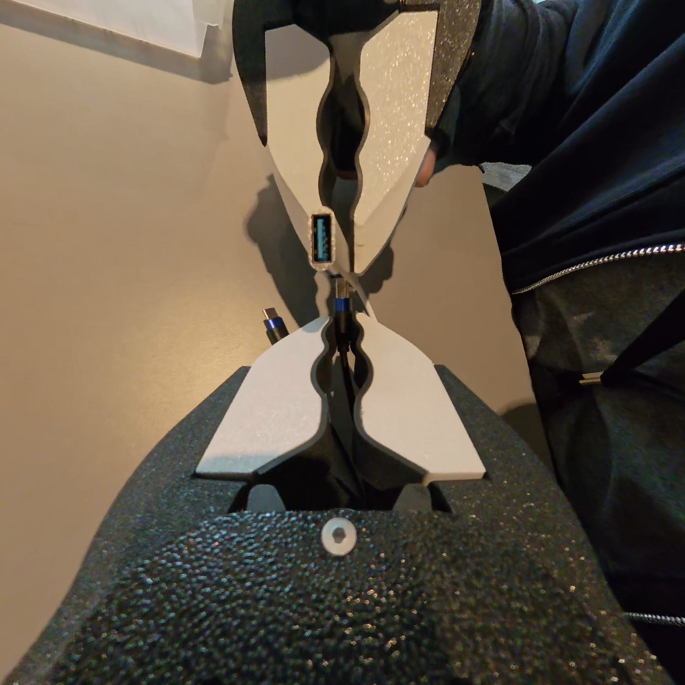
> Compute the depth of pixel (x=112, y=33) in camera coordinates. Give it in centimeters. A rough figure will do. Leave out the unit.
21
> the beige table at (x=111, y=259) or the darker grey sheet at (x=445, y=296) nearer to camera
beige table
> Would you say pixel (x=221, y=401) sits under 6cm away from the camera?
no
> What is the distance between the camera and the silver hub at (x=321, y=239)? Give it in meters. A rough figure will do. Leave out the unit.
0.10
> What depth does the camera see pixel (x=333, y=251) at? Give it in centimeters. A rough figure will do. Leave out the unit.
10
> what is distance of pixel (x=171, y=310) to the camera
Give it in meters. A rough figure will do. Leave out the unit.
0.16
